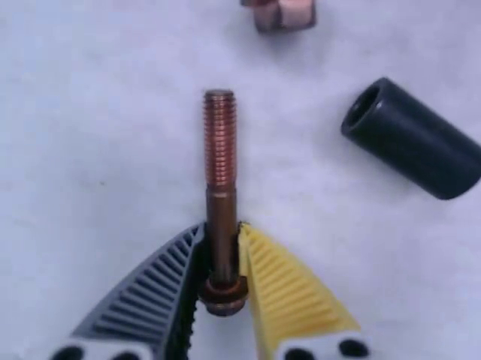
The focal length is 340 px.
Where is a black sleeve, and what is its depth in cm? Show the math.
Position in the image: (409, 139)
Endpoints: (397, 169), (435, 114)
Apparent span = sqrt((435 - 397)^2 + (169 - 114)^2) = 67 px
Physical span: about 1.7 cm
Depth = focal length * physical span / apparent span = 340 * 1.7 / 67 = 8.6 cm
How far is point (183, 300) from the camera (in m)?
0.091
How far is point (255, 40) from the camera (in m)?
0.093
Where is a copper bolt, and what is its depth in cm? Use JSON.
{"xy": [220, 187], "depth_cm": 10.2}
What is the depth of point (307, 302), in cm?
9.2
